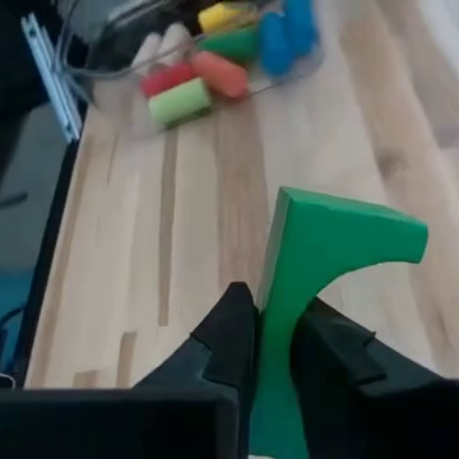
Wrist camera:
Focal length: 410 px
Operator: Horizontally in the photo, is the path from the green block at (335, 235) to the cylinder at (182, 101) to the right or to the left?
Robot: Left.
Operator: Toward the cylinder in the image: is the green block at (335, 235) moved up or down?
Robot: Up.
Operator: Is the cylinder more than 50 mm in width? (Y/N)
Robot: N.
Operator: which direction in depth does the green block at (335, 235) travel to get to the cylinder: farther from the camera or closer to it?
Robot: Farther.
